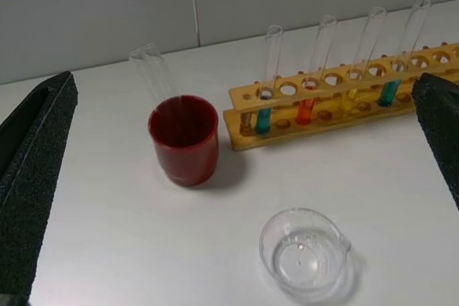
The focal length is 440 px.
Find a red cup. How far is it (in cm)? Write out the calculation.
Pixel: (183, 119)
Opposite edges: (182, 95), (184, 186)
Apparent size = sqrt((184 - 182)**2 + (186 - 95)**2) = 91 px
Actual size ~ 10.9 cm
Distance = focal length * actual size / apparent size = 440 * 10.9 / 91 = 52.7 cm
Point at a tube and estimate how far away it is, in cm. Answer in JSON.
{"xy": [312, 80], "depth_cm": 52.4}
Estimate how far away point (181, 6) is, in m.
0.659
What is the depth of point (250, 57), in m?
0.678
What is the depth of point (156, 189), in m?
0.536
